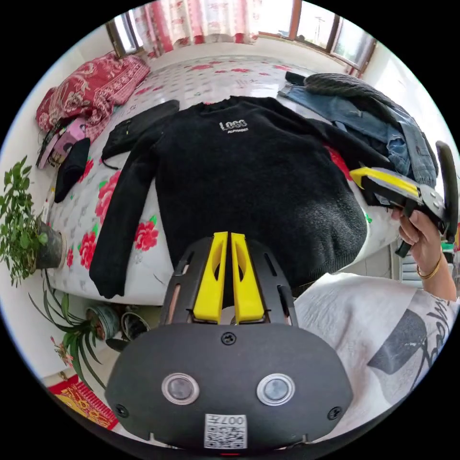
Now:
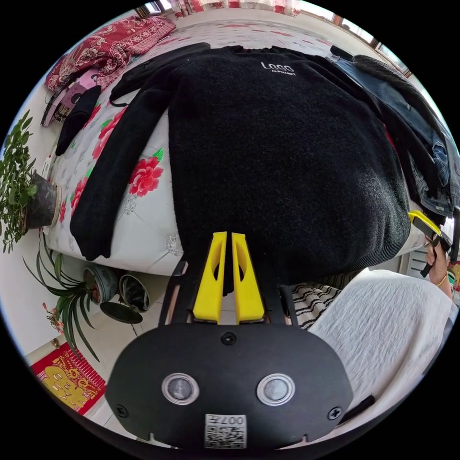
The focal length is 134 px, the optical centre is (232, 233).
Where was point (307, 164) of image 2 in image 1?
[255, 215]
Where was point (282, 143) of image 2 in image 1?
[236, 204]
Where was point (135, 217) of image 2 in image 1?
[143, 266]
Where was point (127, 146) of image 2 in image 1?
[129, 213]
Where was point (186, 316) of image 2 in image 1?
on the gripper
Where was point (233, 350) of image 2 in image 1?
on the gripper
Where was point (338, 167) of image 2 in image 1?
[280, 211]
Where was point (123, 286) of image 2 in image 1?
[126, 323]
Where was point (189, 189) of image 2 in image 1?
[179, 246]
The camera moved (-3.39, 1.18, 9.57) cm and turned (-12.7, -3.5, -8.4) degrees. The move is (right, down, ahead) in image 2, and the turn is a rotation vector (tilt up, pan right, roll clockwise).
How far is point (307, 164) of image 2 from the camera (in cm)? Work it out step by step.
Match in image 1: (255, 215)
Lens distortion: too large to triangulate
Estimated depth: about 15.6 cm
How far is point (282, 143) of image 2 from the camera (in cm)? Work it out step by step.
Match in image 1: (236, 204)
Lens distortion: too large to triangulate
Estimated depth: about 15.8 cm
